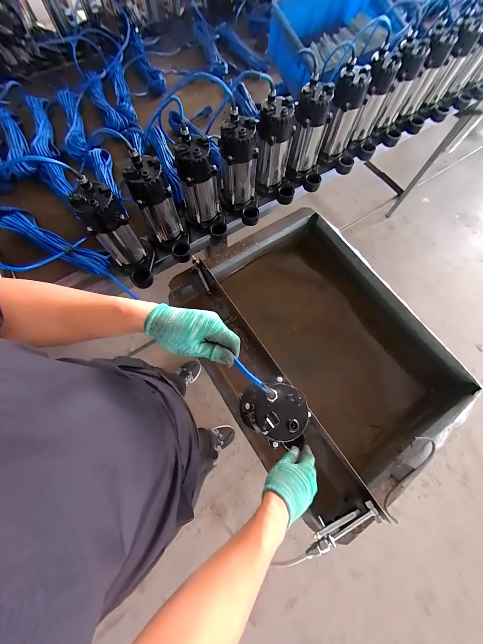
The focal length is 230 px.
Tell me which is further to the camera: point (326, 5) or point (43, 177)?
point (326, 5)

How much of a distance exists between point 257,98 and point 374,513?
4.913 ft

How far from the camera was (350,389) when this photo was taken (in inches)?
30.50

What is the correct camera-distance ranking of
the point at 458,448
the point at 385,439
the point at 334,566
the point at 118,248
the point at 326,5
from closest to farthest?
the point at 118,248, the point at 385,439, the point at 326,5, the point at 334,566, the point at 458,448

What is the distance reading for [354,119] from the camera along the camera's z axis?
2.482 feet

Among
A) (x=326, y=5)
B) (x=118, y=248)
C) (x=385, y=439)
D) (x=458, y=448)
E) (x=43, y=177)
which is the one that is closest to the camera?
(x=118, y=248)

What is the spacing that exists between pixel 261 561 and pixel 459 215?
261.7 cm

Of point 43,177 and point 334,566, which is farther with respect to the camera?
point 334,566

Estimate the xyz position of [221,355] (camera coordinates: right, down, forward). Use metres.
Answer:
(-0.029, 0.049, 0.342)

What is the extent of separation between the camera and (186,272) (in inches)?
27.36

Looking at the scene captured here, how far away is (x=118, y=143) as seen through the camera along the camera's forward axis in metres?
0.878

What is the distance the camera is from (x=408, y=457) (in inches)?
22.34

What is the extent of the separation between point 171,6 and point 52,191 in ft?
3.767

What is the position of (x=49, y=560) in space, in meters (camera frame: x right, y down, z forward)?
(-0.124, 0.154, 0.151)

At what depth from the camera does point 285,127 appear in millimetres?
621

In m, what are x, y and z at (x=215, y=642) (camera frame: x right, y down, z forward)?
(-0.030, 0.361, 0.263)

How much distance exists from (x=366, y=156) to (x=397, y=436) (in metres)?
0.980

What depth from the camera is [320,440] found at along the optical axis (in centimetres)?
56.2

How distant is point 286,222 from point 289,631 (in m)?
1.774

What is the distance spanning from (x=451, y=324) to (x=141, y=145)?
1989 millimetres

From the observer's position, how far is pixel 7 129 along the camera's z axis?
88.8 cm

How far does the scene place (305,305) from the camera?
830 mm

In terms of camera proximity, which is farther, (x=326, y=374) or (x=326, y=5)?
(x=326, y=5)
